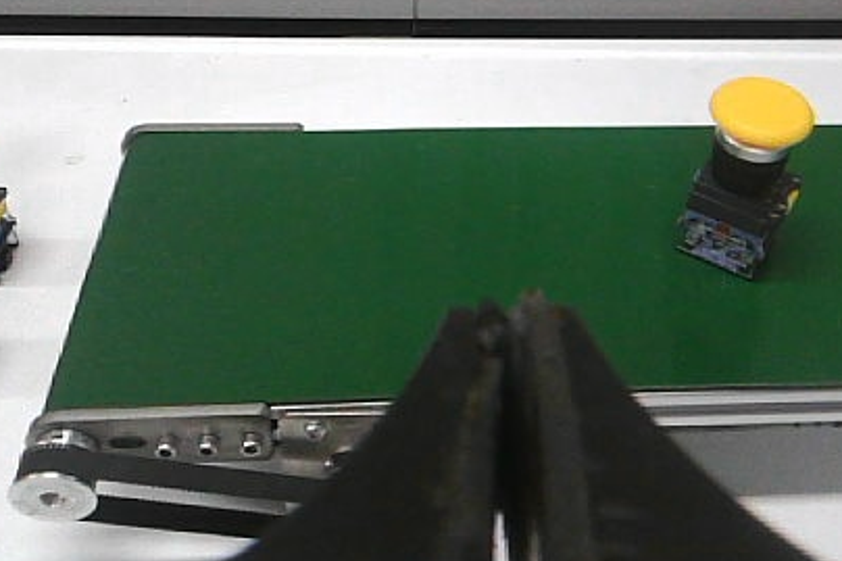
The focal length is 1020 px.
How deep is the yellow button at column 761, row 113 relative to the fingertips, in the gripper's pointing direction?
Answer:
Estimated 10.6 in.
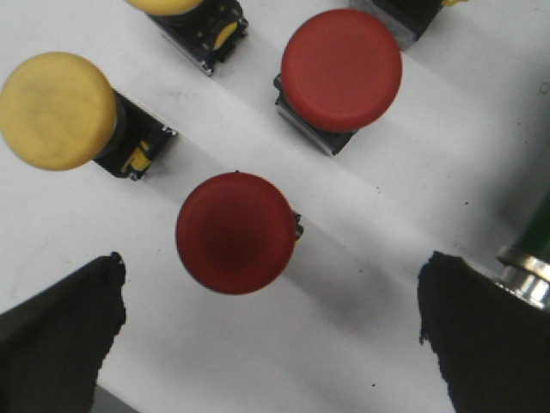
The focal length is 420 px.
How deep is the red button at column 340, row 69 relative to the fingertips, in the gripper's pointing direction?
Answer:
Estimated 1.6 in.
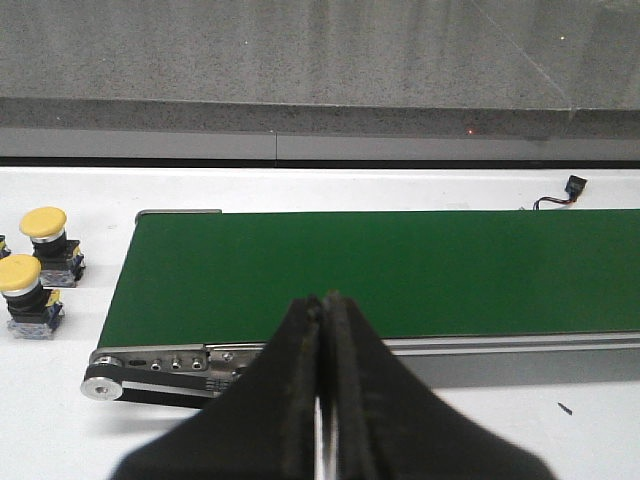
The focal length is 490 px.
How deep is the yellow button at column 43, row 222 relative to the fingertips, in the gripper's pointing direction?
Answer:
Estimated 12.5 in.
